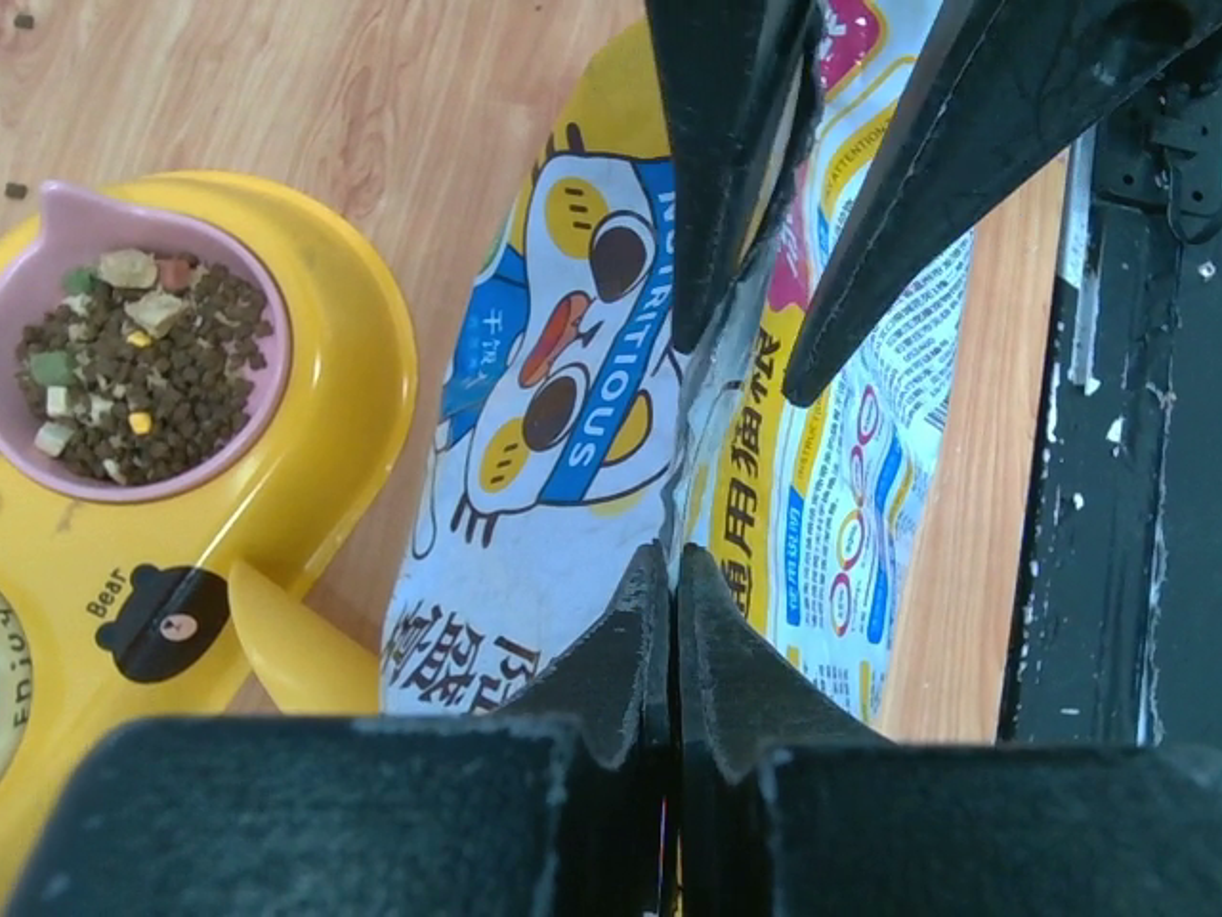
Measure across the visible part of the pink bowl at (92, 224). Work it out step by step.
Actual size: about 12.6 cm
Edges: (12, 461), (224, 232)
Size in pixels = sqrt((224 - 12)^2 + (461 - 232)^2) = 312 px
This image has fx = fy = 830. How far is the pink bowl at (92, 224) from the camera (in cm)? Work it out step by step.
Depth = focal length * actual size / size in pixels = 830 * 12.6 / 312 = 33.5 cm
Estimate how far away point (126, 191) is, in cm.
36.1
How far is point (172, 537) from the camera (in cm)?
33.8
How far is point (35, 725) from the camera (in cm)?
32.4
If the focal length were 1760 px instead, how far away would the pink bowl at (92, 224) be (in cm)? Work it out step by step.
Depth = focal length * actual size / size in pixels = 1760 * 12.6 / 312 = 71.1 cm
